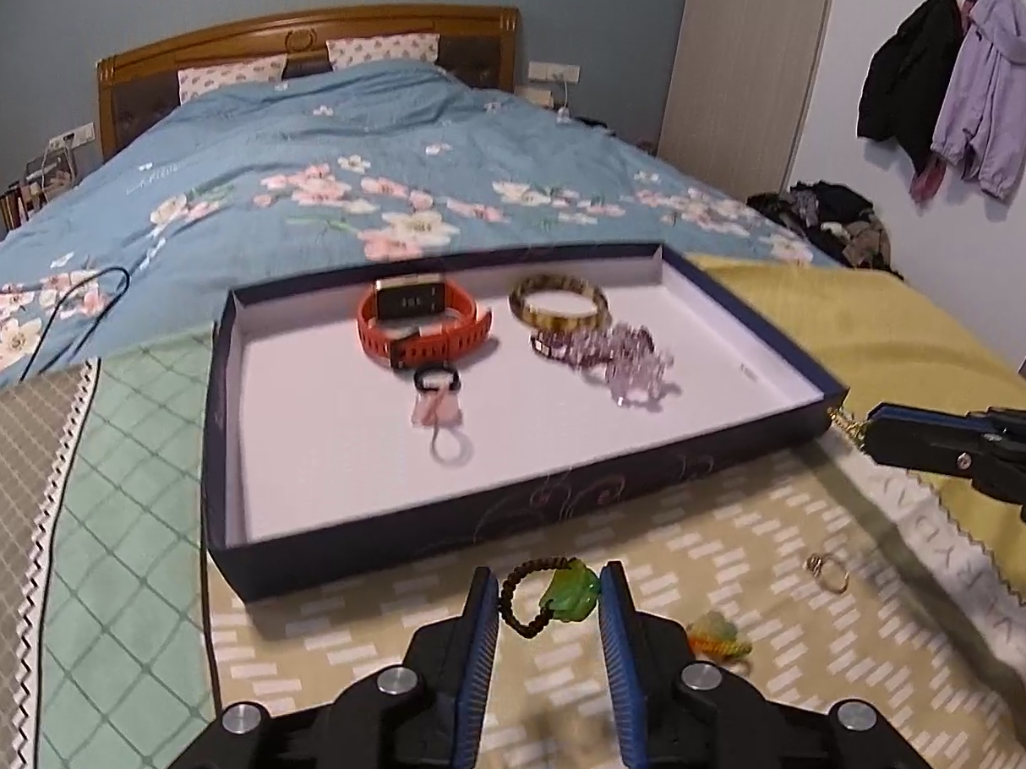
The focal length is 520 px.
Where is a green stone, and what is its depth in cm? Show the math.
Location: (570, 598)
Endpoints: (559, 620), (586, 567)
Apparent size = sqrt((586 - 559)^2 + (620 - 567)^2) = 59 px
True size: about 1.5 cm
Depth = focal length * true size / apparent size = 520 * 1.5 / 59 = 13.2 cm
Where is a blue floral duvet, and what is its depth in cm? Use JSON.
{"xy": [382, 160], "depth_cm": 81.9}
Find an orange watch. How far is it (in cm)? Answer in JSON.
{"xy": [401, 297], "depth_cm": 28.2}
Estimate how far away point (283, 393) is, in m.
0.23
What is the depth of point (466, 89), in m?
1.57
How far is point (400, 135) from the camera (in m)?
1.10
